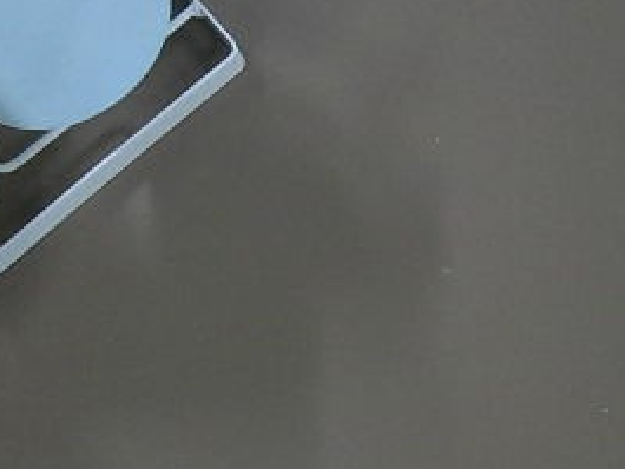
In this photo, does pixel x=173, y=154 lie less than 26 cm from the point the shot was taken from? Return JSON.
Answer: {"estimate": false}
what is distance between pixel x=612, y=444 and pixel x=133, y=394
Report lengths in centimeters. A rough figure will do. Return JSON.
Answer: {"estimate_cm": 18}
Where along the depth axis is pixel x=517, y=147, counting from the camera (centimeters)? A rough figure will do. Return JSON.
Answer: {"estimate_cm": 42}
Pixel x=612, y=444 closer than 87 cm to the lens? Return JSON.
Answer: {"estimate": true}
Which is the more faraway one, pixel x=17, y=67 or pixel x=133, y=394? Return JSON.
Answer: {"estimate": "pixel x=133, y=394"}
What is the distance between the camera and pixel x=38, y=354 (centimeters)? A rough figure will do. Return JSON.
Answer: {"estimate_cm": 43}
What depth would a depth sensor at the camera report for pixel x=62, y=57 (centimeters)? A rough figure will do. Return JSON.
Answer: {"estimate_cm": 33}
